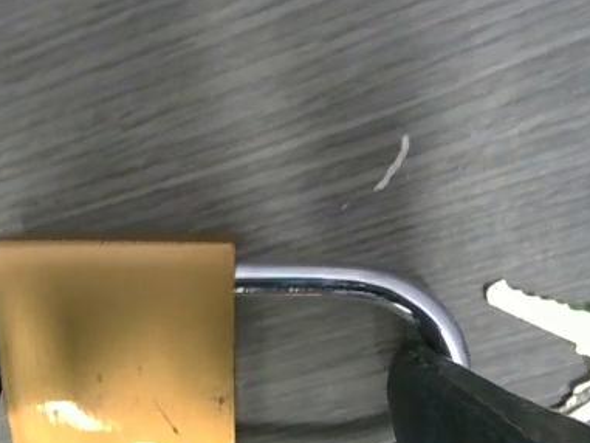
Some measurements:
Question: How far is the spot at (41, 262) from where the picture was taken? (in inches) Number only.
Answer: 5.0

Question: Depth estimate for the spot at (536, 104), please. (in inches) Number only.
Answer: 5.4

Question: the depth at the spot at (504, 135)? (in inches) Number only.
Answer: 5.5

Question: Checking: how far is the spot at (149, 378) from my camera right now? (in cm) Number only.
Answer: 13.2

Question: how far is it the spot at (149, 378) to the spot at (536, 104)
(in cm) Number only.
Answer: 9.3

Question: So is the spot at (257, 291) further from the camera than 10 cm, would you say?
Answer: yes

